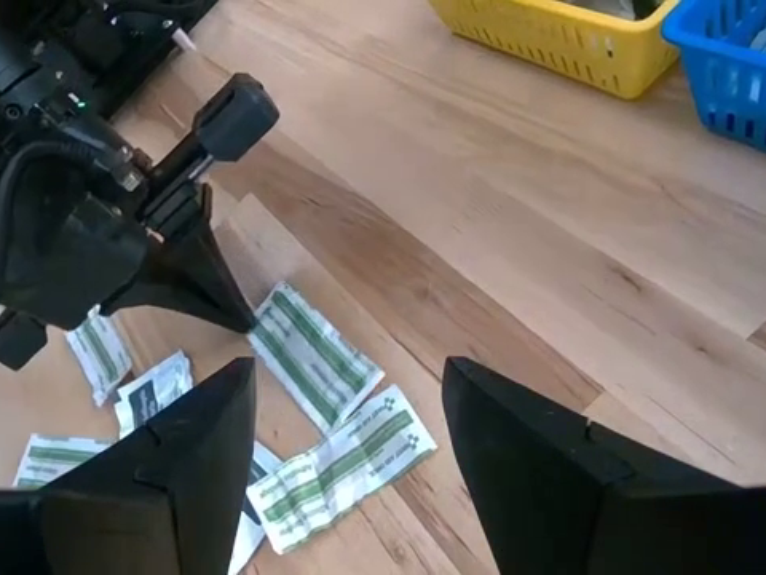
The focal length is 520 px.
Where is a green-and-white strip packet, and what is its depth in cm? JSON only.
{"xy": [324, 479], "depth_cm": 23.3}
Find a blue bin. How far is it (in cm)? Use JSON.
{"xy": [750, 85], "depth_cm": 17.1}
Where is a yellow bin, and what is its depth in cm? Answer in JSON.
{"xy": [605, 50], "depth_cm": 21.0}
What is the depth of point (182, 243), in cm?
24.4
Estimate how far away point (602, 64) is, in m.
0.22
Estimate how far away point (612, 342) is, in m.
0.20
